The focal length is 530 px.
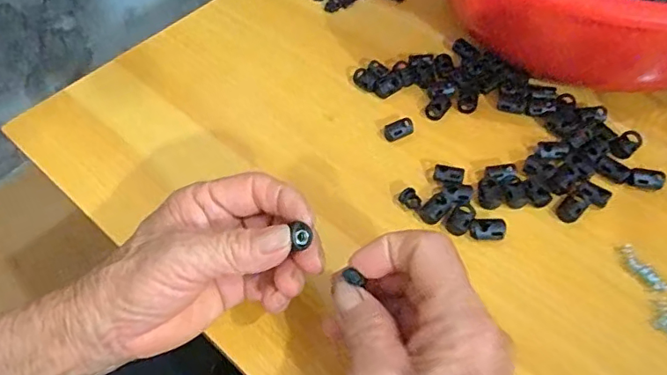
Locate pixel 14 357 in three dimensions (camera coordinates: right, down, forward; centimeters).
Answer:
(-15.6, 8.3, 26.1)

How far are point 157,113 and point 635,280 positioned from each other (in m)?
0.34

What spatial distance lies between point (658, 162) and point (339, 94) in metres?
0.23

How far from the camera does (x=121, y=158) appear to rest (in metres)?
0.38

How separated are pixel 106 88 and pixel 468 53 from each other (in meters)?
0.29

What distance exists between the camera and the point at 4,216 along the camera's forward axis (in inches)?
39.92

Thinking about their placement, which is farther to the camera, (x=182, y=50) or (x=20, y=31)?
(x=20, y=31)

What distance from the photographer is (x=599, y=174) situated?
0.35 metres

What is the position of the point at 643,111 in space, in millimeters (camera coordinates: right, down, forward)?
(220, -54, 379)

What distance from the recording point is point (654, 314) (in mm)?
294

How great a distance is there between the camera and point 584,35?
36.9 cm

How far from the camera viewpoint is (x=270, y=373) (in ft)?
0.95

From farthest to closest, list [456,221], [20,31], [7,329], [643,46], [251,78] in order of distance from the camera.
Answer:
[20,31]
[251,78]
[643,46]
[456,221]
[7,329]

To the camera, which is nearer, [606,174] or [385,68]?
[606,174]

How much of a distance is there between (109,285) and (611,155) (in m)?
0.32

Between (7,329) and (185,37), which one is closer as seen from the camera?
(7,329)

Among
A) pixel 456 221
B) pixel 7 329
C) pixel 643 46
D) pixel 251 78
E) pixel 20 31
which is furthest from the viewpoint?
pixel 20 31

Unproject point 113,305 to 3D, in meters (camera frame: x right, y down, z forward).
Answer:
(-0.106, 0.057, 0.258)

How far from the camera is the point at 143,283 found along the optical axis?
0.835 feet

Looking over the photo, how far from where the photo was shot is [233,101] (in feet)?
1.34

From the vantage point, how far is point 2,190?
3.307 ft
